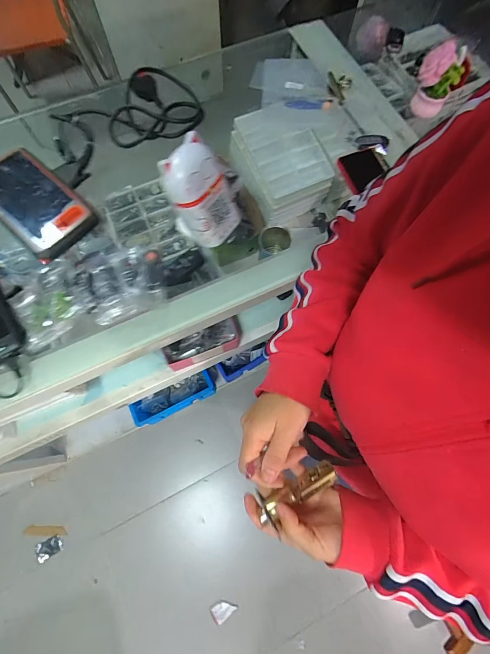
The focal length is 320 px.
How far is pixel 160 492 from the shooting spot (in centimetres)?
121.7

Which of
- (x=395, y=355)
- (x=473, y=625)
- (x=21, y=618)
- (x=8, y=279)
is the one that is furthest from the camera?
(x=21, y=618)

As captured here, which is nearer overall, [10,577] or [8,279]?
[8,279]

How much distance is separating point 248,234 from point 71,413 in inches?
23.65

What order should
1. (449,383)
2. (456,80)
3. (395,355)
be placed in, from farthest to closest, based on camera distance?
(456,80), (395,355), (449,383)

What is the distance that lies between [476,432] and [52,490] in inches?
56.30

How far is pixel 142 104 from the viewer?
0.58 meters

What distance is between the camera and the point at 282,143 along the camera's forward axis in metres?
0.80

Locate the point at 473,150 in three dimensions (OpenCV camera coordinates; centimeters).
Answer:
(13.0, -10.0, 18.2)

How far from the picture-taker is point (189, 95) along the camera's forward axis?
63.7cm

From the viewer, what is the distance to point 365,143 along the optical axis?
60.5cm

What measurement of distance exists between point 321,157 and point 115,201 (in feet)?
1.75

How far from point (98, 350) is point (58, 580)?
110.9cm

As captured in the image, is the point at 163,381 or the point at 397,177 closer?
the point at 397,177

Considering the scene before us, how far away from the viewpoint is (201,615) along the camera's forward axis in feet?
3.56

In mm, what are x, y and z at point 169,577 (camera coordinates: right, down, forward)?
(-267, 879, 1125)

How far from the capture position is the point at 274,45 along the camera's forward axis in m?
0.68

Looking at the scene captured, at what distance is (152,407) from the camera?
3.854ft

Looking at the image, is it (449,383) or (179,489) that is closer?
(449,383)

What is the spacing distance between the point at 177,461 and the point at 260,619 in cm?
58.1

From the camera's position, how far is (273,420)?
300mm

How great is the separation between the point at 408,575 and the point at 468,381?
7.99 inches

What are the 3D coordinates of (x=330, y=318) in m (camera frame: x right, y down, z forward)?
(0.090, -0.008, 0.335)
